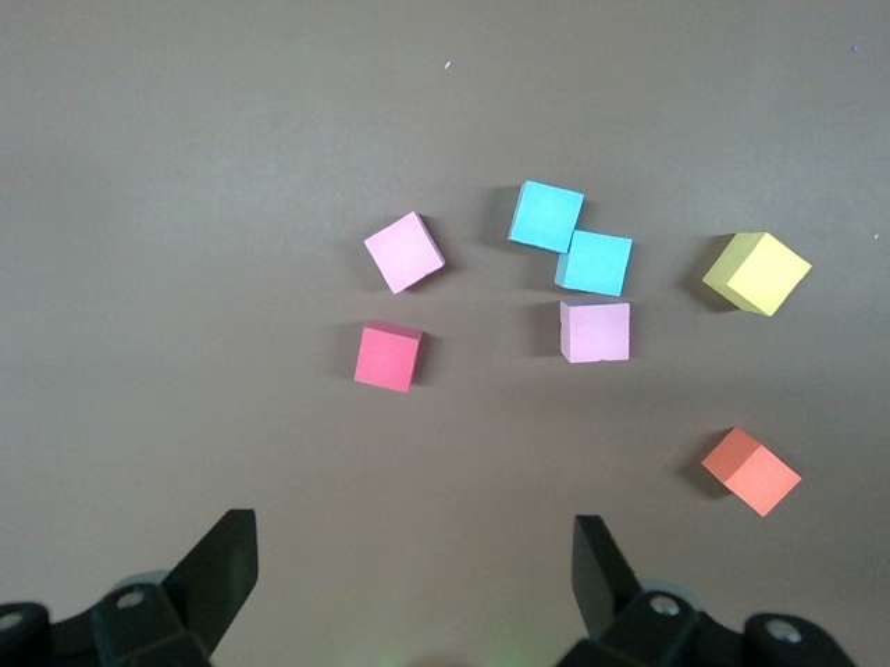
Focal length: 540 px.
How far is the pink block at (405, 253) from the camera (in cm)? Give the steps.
Actual size ≈ 6.2 cm
Opposite edges: (388, 225), (420, 278)
Apparent size = sqrt((420 - 388)^2 + (278 - 225)^2) = 62 px
Distance from the camera = focal length * actual size / apparent size = 540 * 6.2 / 62 = 54.0 cm
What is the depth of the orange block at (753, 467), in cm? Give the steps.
Actual size ≈ 5.8 cm
Opposite edges: (733, 492), (768, 450)
Apparent size = sqrt((768 - 733)^2 + (492 - 450)^2) = 55 px
Distance from the camera = focal length * actual size / apparent size = 540 * 5.8 / 55 = 56.9 cm
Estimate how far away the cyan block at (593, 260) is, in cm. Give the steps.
Actual size ≈ 5.7 cm
Opposite edges: (588, 290), (598, 234)
Apparent size = sqrt((598 - 588)^2 + (290 - 234)^2) = 57 px
Distance from the camera = focal length * actual size / apparent size = 540 * 5.7 / 57 = 54.0 cm
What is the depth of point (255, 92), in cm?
58.2
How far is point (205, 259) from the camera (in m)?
0.617
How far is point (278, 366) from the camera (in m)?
0.637
